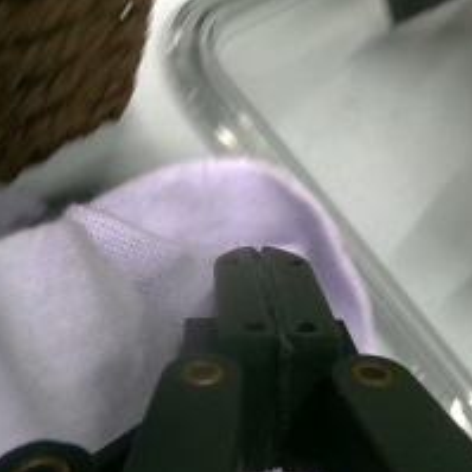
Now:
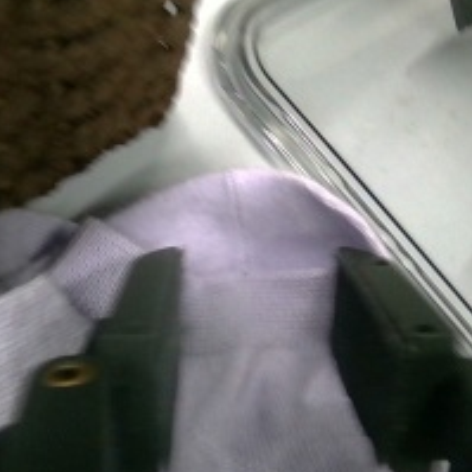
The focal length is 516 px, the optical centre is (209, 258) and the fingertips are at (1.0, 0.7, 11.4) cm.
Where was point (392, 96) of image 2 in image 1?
[340, 96]
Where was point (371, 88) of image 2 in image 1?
[320, 89]
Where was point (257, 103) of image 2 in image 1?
[211, 99]
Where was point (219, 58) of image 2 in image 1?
[176, 55]
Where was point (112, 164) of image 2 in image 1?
[70, 155]
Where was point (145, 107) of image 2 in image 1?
[101, 104]
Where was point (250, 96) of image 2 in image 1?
[204, 93]
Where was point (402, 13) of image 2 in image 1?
[350, 16]
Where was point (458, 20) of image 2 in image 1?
[390, 16]
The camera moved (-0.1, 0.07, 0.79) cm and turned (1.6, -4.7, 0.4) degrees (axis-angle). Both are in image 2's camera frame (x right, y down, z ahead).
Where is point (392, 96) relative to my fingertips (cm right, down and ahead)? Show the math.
Same point in image 1: (340, 96)
Lens distortion: small, but the point shifts too little to triangulate reliably
Depth by eye ≈ 15.8 cm
Right of the camera = (x - centre x) × depth / focal length = (392 - 209) × 15.8 / 516 = 5.6 cm
Down from the camera = (y - centre y) × depth / focal length = (96 - 258) × 15.8 / 516 = -5.0 cm
Offset = (right, down, depth) - fingertips = (5.6, -5.0, 15.8) - (1.0, 0.7, 11.4) = (4.6, -5.7, 4.4) cm
Would the fingertips close on that exact spot? no
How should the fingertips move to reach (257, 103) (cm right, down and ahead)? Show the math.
Same point in image 1: (211, 99)
Lens distortion: small
With the camera's turn undone = (211, 99) rotated by (-1.6, 4.7, -0.4) degrees = (252, 114)
Parallax in y = 114 - 103 = 11 px
Pixels from centre = 114 - 258 = -144 px
Depth = (focal length × move down - pixels from centre × move ahead) / parallax = (516 × 0.07 - (-144) × 0.79) / 11 = (36.12 - (-113.76)) / 11 = 149.88 / 11 = 13.6 cm
Right of the camera = (x - centre x) × depth / focal length = (257 - 209) × 13.6 / 516 = 1.3 cm
Down from the camera = (y - centre y) × depth / focal length = (103 - 258) × 13.6 / 516 = -4.1 cm
Offset = (right, down, depth) - fingertips = (1.3, -4.1, 13.6) - (1.0, 0.7, 11.4) = (0.3, -4.8, 2.2) cm
Would the fingertips close on that exact spot? no
